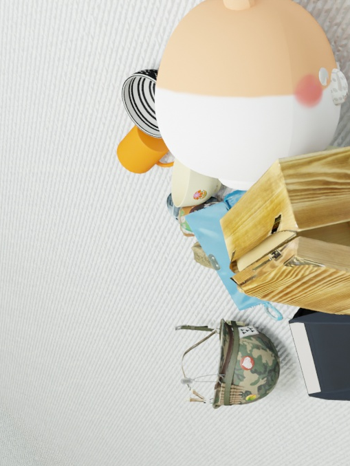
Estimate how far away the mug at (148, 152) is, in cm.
121.1
